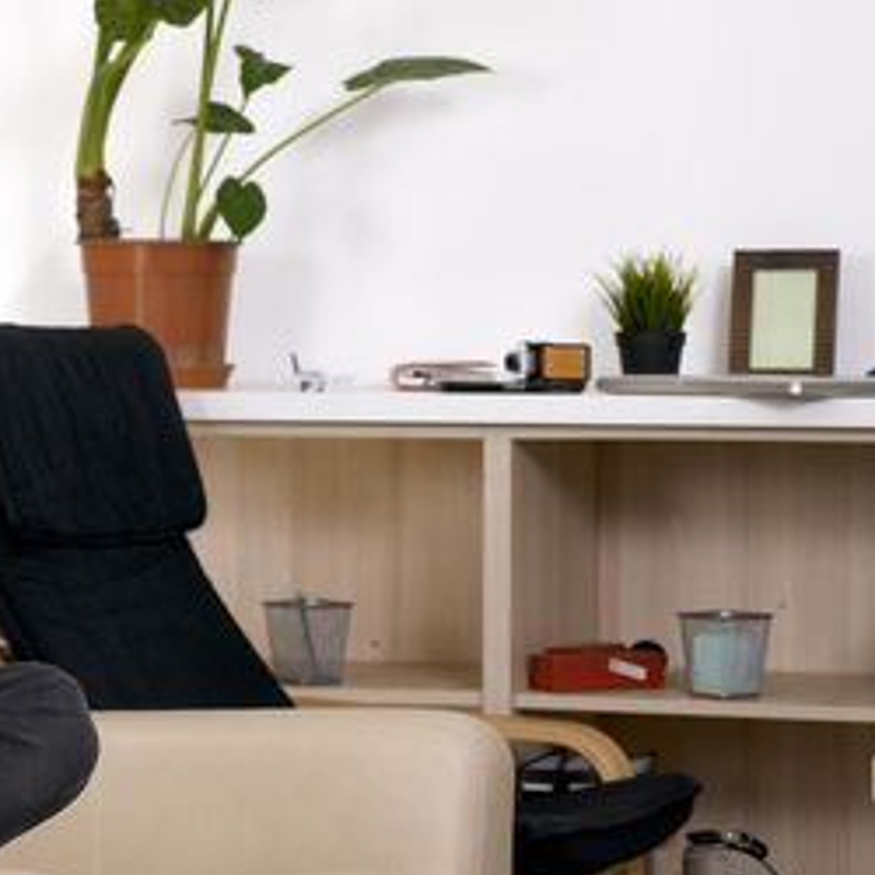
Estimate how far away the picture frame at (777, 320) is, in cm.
402.3
